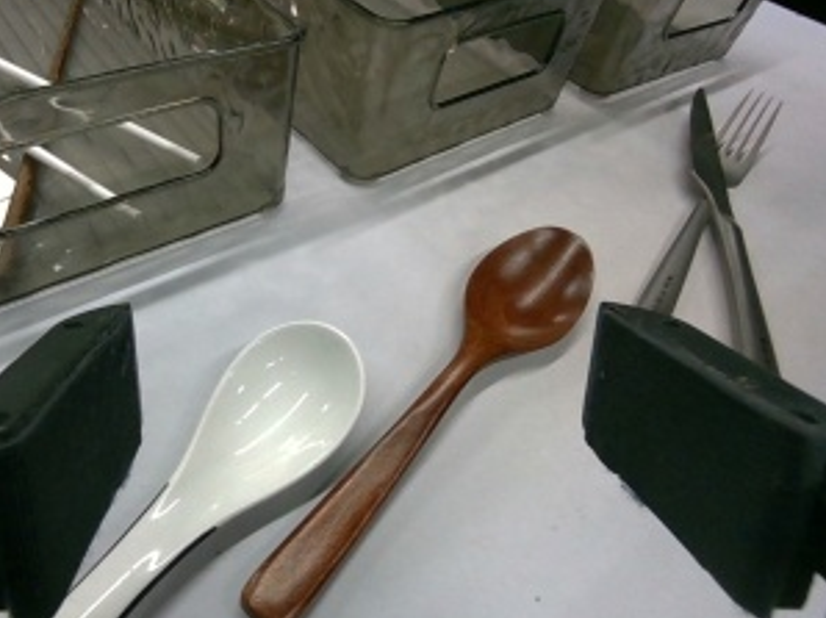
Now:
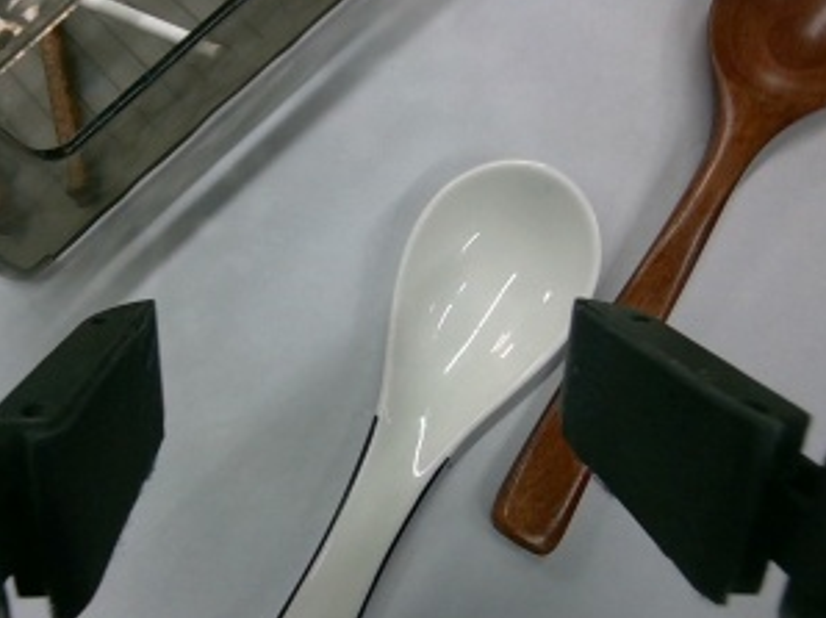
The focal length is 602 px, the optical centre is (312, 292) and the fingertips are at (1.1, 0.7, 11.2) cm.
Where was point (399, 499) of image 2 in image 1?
[165, 551]
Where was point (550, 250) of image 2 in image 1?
[334, 382]
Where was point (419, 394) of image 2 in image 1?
[211, 469]
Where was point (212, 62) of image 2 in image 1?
[132, 223]
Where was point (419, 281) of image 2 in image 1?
[237, 386]
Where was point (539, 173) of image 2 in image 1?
[334, 333]
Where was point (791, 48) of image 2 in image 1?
[511, 310]
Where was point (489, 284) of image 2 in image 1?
[288, 396]
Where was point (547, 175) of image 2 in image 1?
[339, 336]
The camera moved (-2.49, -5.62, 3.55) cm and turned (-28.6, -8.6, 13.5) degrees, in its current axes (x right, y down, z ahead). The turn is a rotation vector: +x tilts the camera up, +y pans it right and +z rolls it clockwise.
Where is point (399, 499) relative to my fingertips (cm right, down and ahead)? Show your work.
In image 1: (165, 551)
Lens distortion: small
Without the rotation = (165, 551) rotated by (28.6, 8.6, -13.5) degrees = (291, 250)
Parallax in y = 250 - 499 = -249 px
Pixels from centre = 250 - 292 = -42 px
Depth = (focal length * move down - pixels from centre * move ahead) / parallax = (602 * (-5.62) - (-42) * 3.55) / (-249) = (-3383.24 - (-149.1)) / (-249) = -3234.14 / (-249) = 13.0 cm
Right of the camera = (x - centre x) * depth / focal length = (399 - 312) * 13.0 / 602 = 1.9 cm
Down from the camera = (y - centre y) * depth / focal length = (499 - 292) * 13.0 / 602 = 4.5 cm
From the fingertips = (right, down, depth) - fingertips = (1.9, 4.5, 13.0) - (1.1, 0.7, 11.2) = (0.8, 3.8, 1.8) cm
Between the fingers? no
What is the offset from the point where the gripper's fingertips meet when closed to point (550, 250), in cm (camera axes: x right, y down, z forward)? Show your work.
In image 1: (334, 382)
Lens distortion: small
Without the rotation = (334, 382) rotated by (28.6, 8.6, -13.5) degrees = (415, 53)
Parallax in y = 53 - 250 = -197 px
Pixels from centre = 53 - 292 = -239 px
Depth = (focal length * move down - pixels from centre * move ahead) / parallax = (602 * (-5.62) - (-239) * 3.55) / (-197) = (-3383.24 - (-848.45)) / (-197) = -2534.79 / (-197) = 12.9 cm
Right of the camera = (x - centre x) * depth / focal length = (550 - 312) * 12.9 / 602 = 5.1 cm
Down from the camera = (y - centre y) * depth / focal length = (250 - 292) * 12.9 / 602 = -0.9 cm
From the fingertips = (right, down, depth) - fingertips = (5.1, -0.9, 12.9) - (1.1, 0.7, 11.2) = (4.0, -1.6, 1.7) cm
Between the fingers? no
